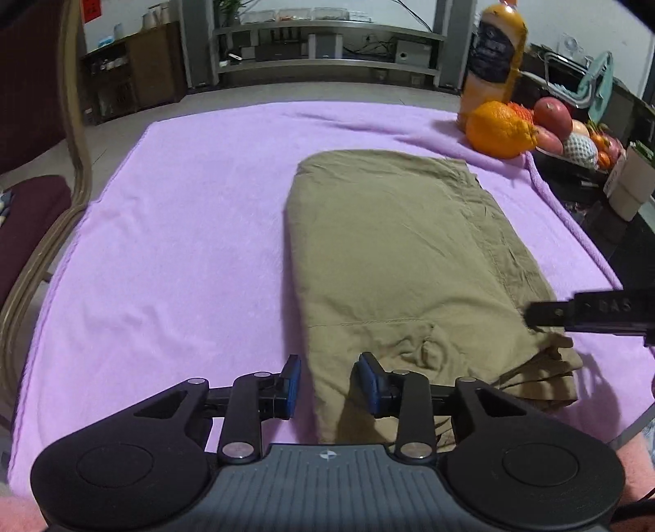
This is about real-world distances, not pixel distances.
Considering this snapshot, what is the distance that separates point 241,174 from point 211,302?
0.183 meters

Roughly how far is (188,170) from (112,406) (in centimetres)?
29.8

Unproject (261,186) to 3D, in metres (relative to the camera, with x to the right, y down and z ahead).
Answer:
(-0.075, -0.112, 0.316)

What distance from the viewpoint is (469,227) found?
0.787ft

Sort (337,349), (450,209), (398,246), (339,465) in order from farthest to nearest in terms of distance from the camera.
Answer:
(450,209) → (398,246) → (337,349) → (339,465)

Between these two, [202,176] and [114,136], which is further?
[114,136]

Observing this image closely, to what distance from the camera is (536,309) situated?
6.38 inches

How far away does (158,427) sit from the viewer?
0.064 m

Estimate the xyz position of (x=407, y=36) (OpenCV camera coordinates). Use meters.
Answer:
(0.603, -1.951, 1.682)

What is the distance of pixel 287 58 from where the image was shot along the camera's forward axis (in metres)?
1.765

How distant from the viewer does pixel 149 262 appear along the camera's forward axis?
0.798 feet

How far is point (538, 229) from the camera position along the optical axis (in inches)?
11.87

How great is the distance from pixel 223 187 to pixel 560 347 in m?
0.352

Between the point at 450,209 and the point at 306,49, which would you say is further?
the point at 306,49

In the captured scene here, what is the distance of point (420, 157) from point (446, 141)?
0.166m

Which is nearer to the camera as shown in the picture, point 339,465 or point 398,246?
point 339,465

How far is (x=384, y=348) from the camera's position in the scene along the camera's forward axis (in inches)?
6.22

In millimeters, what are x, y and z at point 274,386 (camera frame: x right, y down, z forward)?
(-20, 35, 106)

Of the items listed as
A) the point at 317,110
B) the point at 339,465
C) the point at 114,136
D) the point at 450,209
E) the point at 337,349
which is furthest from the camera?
the point at 114,136

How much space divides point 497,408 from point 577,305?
0.116 metres

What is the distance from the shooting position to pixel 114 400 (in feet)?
0.539

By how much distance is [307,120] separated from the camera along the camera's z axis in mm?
441

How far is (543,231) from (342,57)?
2.192 metres
